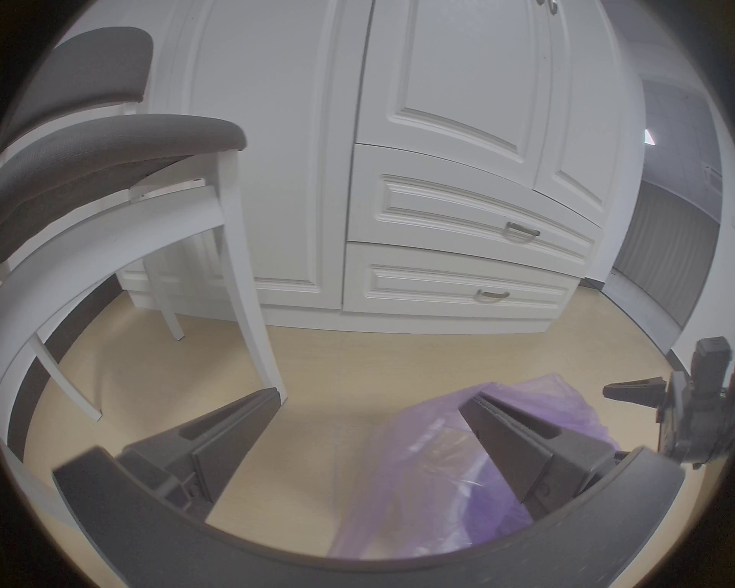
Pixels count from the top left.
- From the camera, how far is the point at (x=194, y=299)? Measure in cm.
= 45.7
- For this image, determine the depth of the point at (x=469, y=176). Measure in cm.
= 32.1
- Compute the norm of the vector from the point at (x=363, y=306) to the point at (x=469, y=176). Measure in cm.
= 36.9
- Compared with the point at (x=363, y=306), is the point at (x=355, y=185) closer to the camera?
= yes
